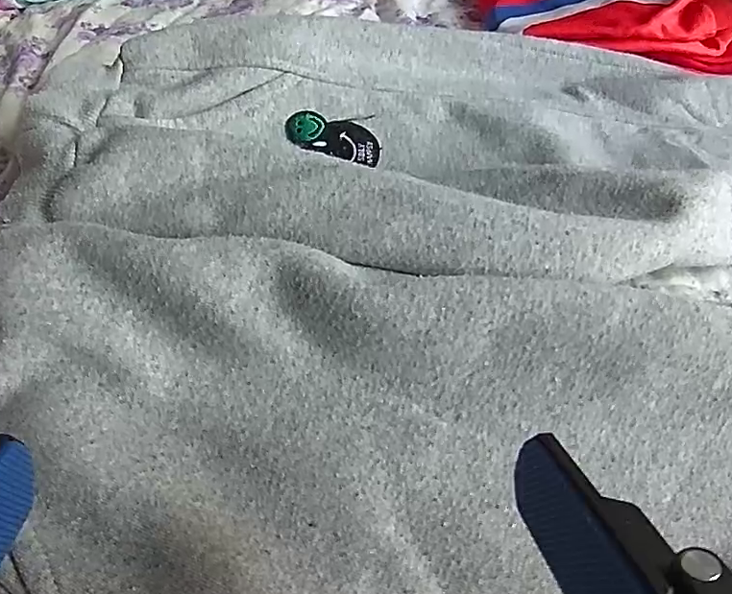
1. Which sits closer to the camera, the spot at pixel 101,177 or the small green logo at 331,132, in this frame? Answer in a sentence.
That's the spot at pixel 101,177.
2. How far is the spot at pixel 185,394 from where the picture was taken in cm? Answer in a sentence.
Its depth is about 17.0 centimetres.
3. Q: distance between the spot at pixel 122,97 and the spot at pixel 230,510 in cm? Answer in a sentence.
I'd say 19.9 centimetres.
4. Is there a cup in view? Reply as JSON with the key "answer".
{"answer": "no"}
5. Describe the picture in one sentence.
A grey fleece garment with a small green and black smiley patch lies on a floral cloth, with a red, white and blue fabric behind it and blue-padded gripper fingers at the lower edges.
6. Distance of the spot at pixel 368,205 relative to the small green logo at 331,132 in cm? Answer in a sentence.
My estimate is 10.1 centimetres.
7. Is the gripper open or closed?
It is open.
